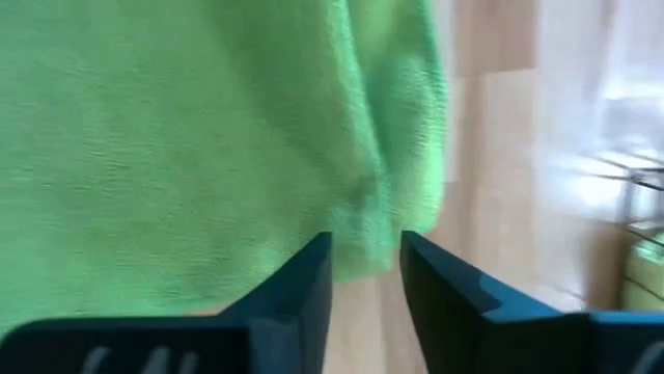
From the viewpoint of this photo, the point at (286,137) is 0.136 m away.
The point at (183,284) has a depth from the camera of 0.145 m.
The camera sees the point at (101,283) at a depth of 0.138 m.
A string stretched from the point at (131,19) to the point at (441,295) would measure 0.137 m.
